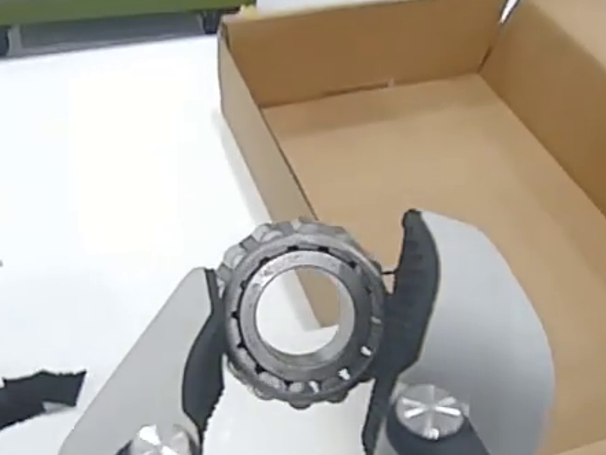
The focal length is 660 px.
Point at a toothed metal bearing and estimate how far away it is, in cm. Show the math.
Pixel: (302, 380)
Edges: (295, 221), (315, 403)
Apparent size = sqrt((315 - 295)**2 + (403 - 221)**2) = 183 px
Actual size ~ 3.5 cm
Distance from the camera = focal length * actual size / apparent size = 660 * 3.5 / 183 = 12.6 cm
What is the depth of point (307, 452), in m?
0.30
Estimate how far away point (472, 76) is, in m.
0.49
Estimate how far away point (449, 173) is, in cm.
41.7
